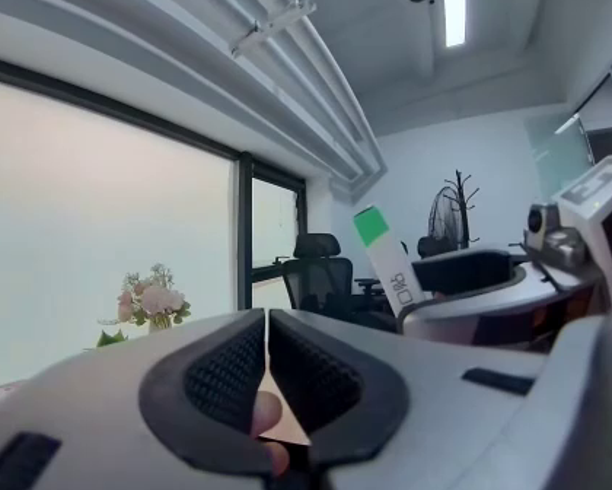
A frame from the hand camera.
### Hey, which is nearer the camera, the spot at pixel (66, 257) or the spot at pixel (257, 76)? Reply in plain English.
Between the spot at pixel (257, 76) and the spot at pixel (66, 257), the nearer to the camera turns out to be the spot at pixel (66, 257).

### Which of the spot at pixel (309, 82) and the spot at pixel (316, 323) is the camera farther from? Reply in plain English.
Measured from the camera, the farther of the spot at pixel (309, 82) and the spot at pixel (316, 323) is the spot at pixel (309, 82).

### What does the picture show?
A wide-angle view past black gripper jaws into a white room with a large window, flowers and a black office chair.

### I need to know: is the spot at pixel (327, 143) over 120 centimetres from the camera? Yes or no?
Yes

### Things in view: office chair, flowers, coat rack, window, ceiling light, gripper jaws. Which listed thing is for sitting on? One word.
Chair

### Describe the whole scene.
Black gripper jaws with textured inner faces fill the foreground, with fingertips visible between them. Behind them are a large window, a bunch of pale pink and white flowers, a black office chair and a dark coat rack. A white and green object stands out at an angle on the right, and pipes run along the ceiling above.

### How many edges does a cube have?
Twelve edges

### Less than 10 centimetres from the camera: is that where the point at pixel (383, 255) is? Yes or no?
No

